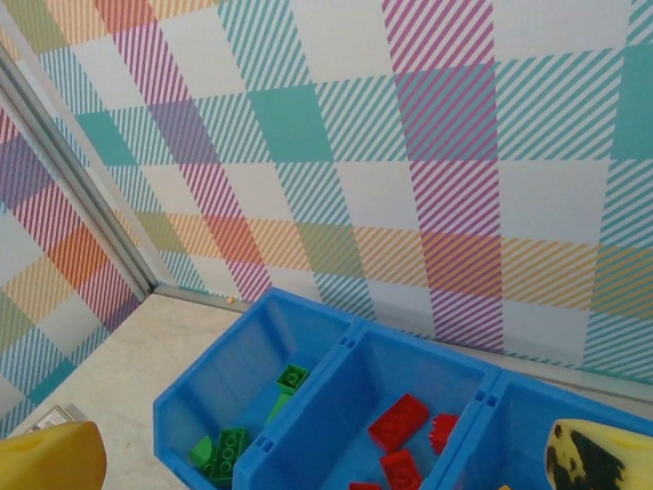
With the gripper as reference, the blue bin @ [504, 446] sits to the right.
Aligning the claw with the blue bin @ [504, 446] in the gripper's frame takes 17.3cm to the right and 25.8cm down.
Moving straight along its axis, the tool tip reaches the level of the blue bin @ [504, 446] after 24.0cm.
